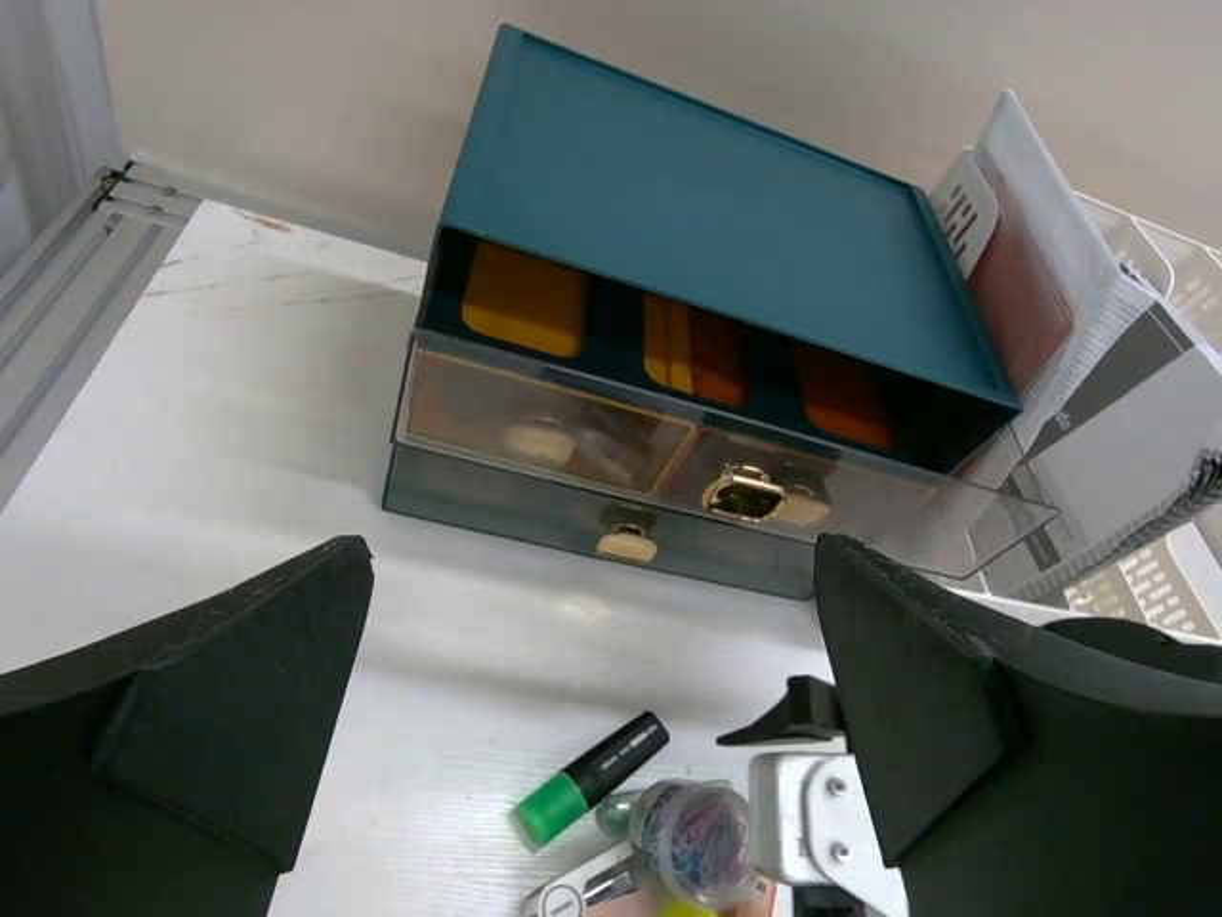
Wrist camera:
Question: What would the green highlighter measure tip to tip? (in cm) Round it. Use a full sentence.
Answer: At its longest, the green highlighter measures roughly 11 centimeters.

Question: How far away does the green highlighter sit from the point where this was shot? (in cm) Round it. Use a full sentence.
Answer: From the lens, the green highlighter is about 43 centimeters away.

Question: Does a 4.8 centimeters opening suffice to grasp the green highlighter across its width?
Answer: yes

